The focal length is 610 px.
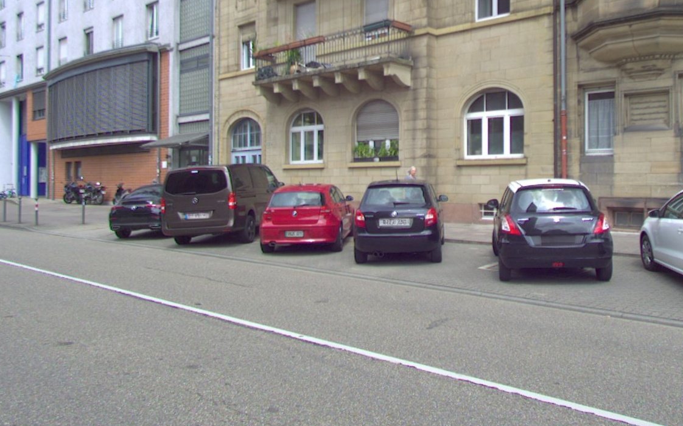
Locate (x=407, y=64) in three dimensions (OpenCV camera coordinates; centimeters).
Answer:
(190, -415, 1708)

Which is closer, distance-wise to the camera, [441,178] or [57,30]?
[441,178]

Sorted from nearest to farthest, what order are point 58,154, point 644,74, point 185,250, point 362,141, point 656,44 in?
point 656,44, point 644,74, point 185,250, point 362,141, point 58,154

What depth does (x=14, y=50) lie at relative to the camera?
141 ft

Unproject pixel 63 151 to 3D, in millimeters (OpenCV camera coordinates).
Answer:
(-15693, -3471, 35656)

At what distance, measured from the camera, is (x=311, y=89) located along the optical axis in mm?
19961

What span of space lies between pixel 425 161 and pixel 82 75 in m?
22.5

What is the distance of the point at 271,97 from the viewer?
21.4 metres

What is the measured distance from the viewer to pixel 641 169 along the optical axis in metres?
13.1

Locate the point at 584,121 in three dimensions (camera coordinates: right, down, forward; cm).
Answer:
(590, -214, 1423)

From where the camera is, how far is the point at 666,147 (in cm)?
1272

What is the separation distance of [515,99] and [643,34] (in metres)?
4.31

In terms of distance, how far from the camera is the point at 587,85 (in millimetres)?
14052

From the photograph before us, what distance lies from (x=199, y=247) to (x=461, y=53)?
28.2 ft

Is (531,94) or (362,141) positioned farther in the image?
(362,141)

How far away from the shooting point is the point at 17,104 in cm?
4381

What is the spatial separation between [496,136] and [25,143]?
121ft

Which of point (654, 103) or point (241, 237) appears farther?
point (241, 237)

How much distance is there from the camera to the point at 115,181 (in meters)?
32.0

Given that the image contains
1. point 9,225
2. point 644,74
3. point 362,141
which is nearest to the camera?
point 644,74

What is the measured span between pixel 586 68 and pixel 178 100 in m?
19.5

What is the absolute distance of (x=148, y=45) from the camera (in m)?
28.4

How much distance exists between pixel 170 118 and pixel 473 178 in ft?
54.6
